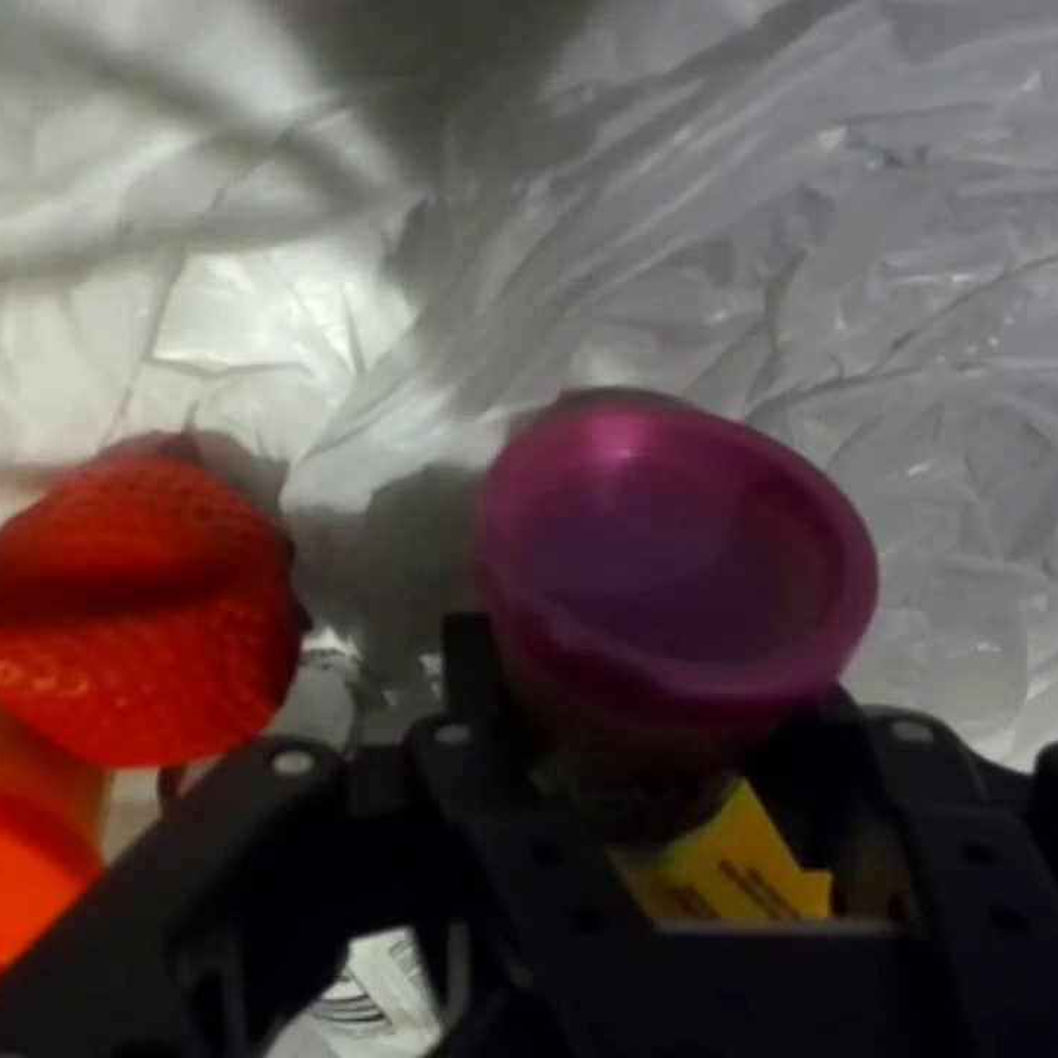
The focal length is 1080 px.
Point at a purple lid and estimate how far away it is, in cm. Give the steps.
Location: (673, 548)
Edges: (480, 494), (860, 637)
Apparent size = sqrt((860 - 480)**2 + (637 - 494)**2) = 406 px
True size ~ 5.1 cm
Depth = focal length * true size / apparent size = 1080 * 5.1 / 406 = 13.6 cm
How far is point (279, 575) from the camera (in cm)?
15.7
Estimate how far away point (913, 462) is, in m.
0.170
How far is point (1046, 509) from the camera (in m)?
0.176
